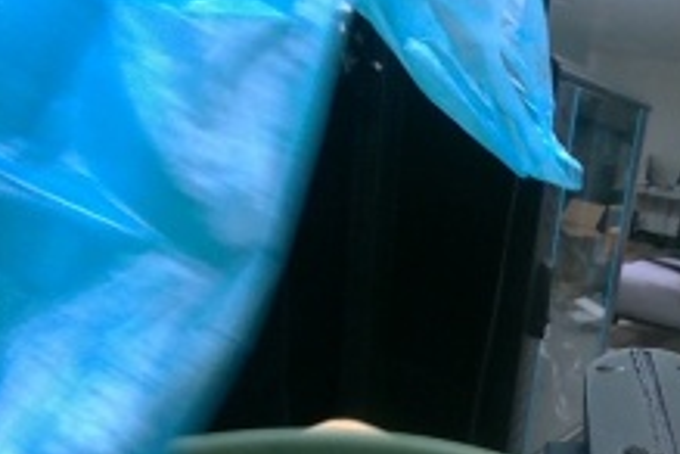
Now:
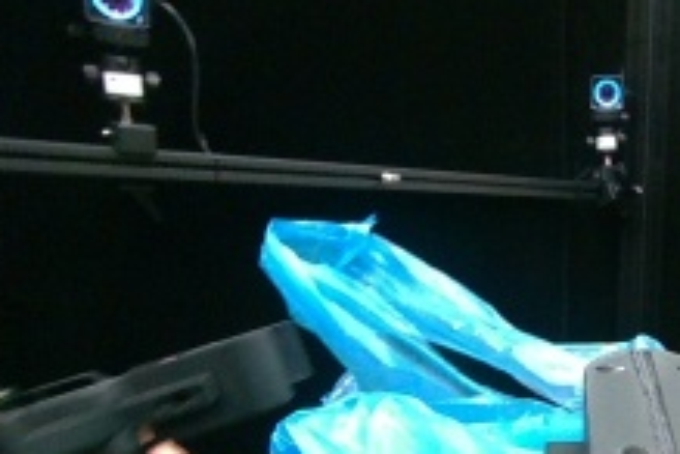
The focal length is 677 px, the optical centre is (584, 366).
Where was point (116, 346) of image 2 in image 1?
out of view
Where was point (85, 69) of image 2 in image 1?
out of view
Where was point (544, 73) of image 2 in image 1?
out of view
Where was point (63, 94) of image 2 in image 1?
out of view
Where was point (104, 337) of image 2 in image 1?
out of view
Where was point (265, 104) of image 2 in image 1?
out of view
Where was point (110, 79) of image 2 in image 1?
out of view
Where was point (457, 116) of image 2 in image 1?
out of view
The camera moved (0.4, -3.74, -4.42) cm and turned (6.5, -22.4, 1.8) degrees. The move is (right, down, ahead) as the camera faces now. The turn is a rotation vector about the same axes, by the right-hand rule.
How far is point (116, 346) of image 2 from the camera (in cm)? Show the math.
In image 1: out of view, so can't triangulate
Estimated depth ≈ 96.4 cm
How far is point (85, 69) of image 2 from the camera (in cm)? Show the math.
In image 1: out of view, so can't triangulate
Estimated depth ≈ 87.2 cm
